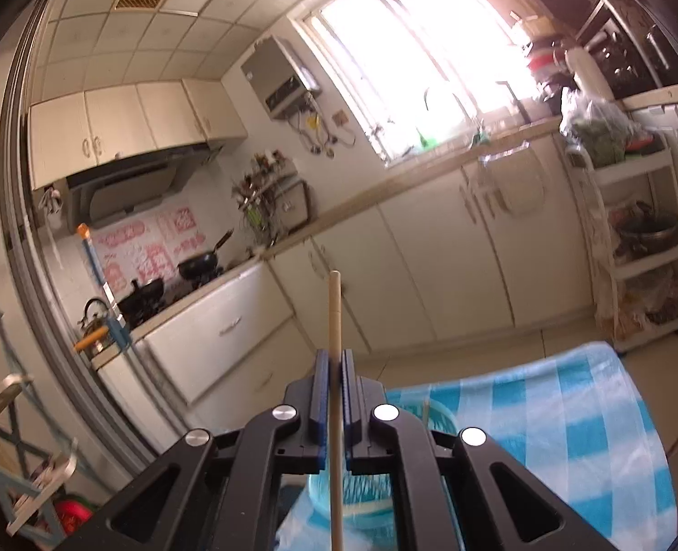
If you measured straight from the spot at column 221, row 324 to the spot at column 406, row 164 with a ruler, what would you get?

128 cm.

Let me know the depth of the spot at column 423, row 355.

127 cm.

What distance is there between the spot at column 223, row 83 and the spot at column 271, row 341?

202 cm.

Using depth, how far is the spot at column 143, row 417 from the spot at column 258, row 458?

117 cm.

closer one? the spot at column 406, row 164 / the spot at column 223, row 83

The spot at column 406, row 164.

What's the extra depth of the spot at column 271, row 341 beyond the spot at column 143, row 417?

60 cm.

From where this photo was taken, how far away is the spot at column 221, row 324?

117 cm.

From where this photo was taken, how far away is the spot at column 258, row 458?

6 cm.

